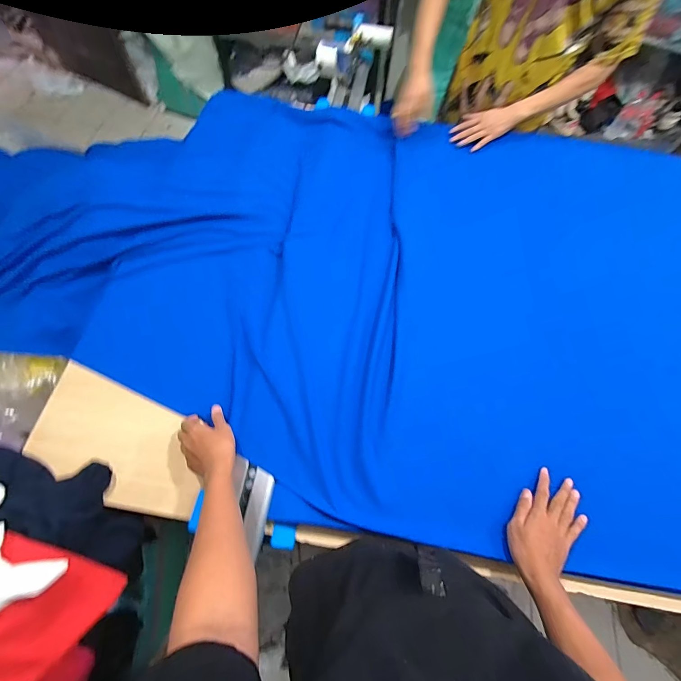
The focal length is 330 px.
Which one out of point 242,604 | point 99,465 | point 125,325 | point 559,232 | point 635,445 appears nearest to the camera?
point 242,604

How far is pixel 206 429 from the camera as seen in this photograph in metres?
0.579

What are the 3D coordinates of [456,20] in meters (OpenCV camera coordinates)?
(0.512, -1.419, 1.476)

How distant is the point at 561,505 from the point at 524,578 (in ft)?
0.479

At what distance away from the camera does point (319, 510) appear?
597mm

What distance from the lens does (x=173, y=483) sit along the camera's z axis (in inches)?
24.83

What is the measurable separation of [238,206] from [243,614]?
880mm

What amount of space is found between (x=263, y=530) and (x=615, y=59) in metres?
1.401

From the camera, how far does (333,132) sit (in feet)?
3.341

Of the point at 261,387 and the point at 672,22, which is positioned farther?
the point at 672,22

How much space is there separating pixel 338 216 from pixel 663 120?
223.3 cm

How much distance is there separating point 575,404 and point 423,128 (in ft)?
3.174

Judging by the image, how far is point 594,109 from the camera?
6.107 ft

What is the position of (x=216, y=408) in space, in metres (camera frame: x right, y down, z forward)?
(-0.241, 0.132, 0.648)

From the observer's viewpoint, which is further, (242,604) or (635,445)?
(635,445)

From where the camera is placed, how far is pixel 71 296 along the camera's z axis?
812mm

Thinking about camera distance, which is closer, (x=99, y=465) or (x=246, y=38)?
(x=99, y=465)

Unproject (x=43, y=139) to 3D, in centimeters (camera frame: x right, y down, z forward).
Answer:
(-131.7, -89.1, 147.8)

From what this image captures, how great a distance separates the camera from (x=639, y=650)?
1.123m

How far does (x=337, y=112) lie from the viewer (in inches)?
41.44

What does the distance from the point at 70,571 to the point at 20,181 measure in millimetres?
1341

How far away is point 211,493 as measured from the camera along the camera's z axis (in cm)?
47.2

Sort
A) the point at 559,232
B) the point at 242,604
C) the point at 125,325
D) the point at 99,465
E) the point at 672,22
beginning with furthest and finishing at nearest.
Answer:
1. the point at 672,22
2. the point at 559,232
3. the point at 125,325
4. the point at 99,465
5. the point at 242,604
